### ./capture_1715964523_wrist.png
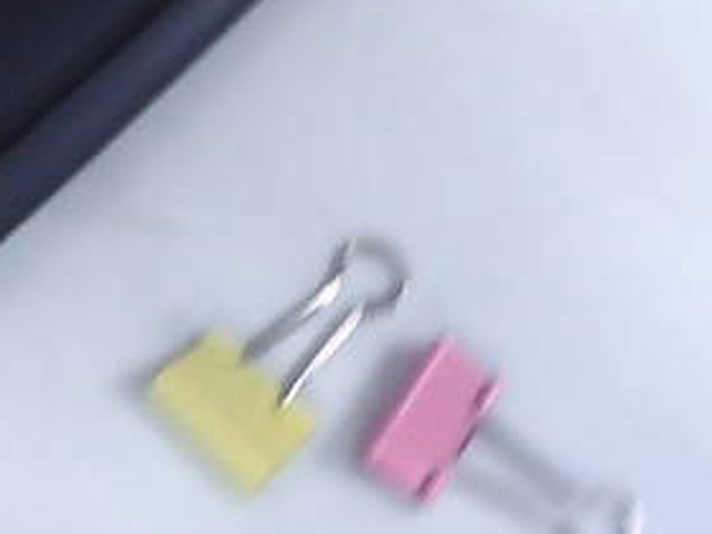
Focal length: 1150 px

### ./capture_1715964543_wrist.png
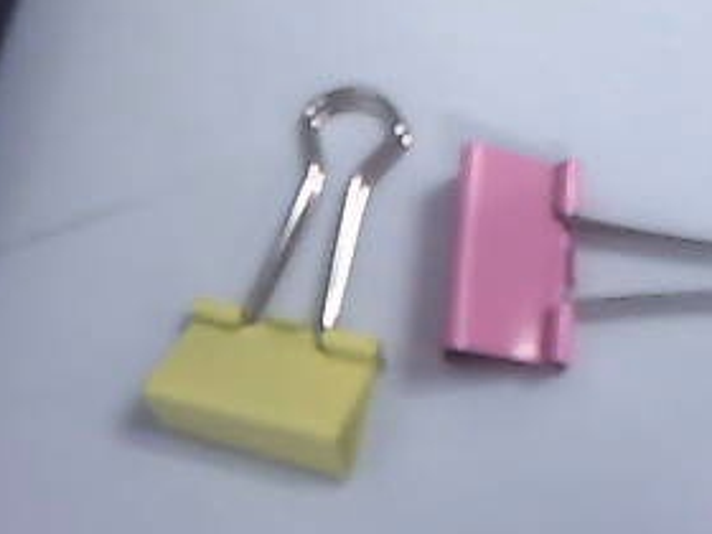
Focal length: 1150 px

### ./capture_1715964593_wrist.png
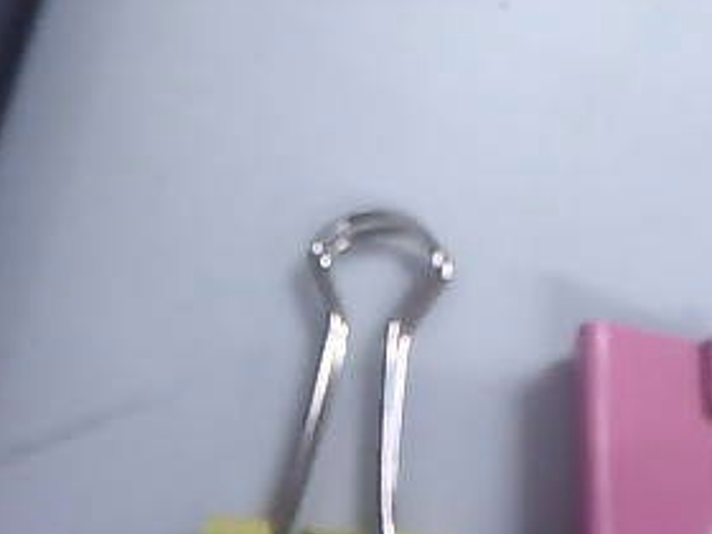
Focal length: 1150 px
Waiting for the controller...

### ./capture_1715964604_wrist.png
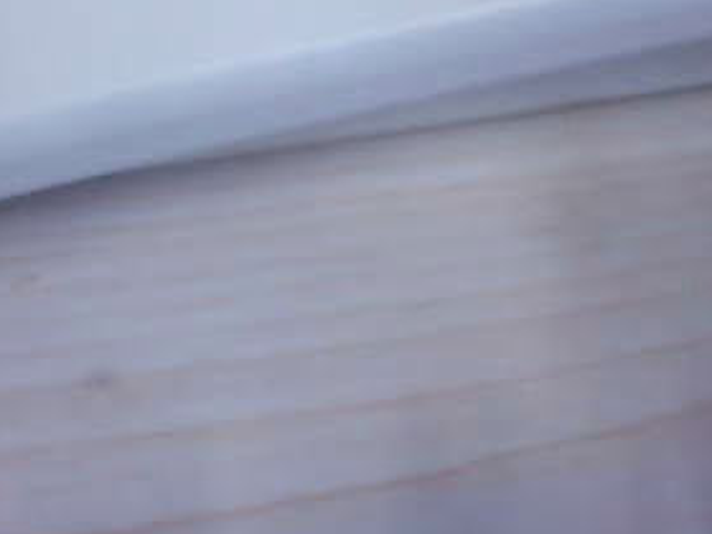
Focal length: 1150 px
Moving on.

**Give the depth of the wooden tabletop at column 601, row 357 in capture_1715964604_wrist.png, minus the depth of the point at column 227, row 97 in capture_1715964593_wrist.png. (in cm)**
4

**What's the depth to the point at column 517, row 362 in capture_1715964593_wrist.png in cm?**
12

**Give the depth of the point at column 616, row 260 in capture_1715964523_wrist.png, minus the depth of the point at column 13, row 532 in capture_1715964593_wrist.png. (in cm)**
9

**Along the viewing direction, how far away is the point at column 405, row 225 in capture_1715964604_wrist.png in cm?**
18

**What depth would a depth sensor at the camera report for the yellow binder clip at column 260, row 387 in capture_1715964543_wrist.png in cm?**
14

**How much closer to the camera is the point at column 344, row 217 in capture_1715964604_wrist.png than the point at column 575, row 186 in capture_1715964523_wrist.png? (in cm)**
4

